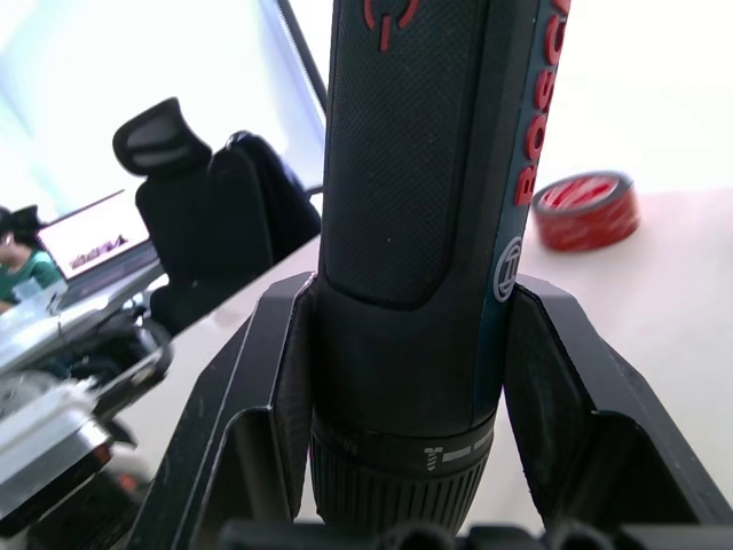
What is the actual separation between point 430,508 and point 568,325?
4.4cm

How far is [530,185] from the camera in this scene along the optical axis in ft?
0.230

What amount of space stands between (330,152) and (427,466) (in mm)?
57

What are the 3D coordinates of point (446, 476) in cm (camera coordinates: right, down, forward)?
(1.5, 3.8, 8.3)

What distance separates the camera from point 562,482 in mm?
63

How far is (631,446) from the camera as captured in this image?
0.187ft

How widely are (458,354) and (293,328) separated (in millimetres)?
27

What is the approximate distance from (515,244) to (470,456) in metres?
0.040

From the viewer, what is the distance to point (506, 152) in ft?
0.212

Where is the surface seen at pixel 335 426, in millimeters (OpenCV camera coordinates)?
(-6, 29, 86)

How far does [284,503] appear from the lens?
0.066 metres

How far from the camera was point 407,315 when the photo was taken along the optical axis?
73mm

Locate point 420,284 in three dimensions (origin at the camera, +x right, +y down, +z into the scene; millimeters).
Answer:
(8, 2, 70)

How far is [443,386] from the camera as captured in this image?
0.077 meters

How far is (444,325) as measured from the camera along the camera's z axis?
0.072m

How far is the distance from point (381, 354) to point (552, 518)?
3.5 centimetres

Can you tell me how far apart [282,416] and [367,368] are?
0.065 ft

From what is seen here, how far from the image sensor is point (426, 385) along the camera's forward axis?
0.077 m
